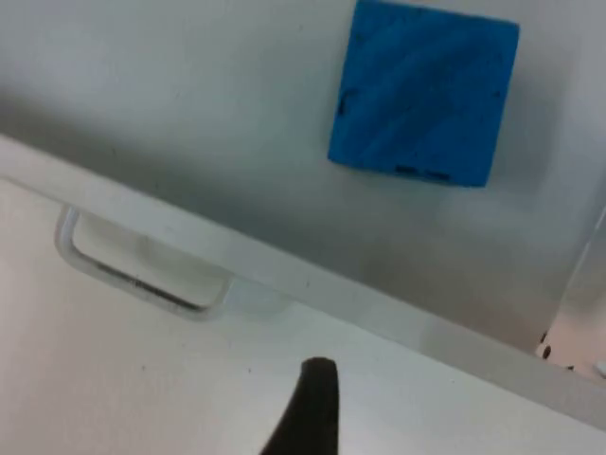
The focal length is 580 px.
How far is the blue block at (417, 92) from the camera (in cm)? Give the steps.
Real span ≈ 5.2 cm
Edges: (341, 78), (504, 108)
Span in the image = sqrt((504 - 341)^2 + (108 - 78)^2) = 166 px
Depth = focal length * real span / span in the image = 580 * 5.2 / 166 = 18.2 cm
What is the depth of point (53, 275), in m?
0.243
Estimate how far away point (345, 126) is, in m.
0.186
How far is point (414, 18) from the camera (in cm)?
18.4
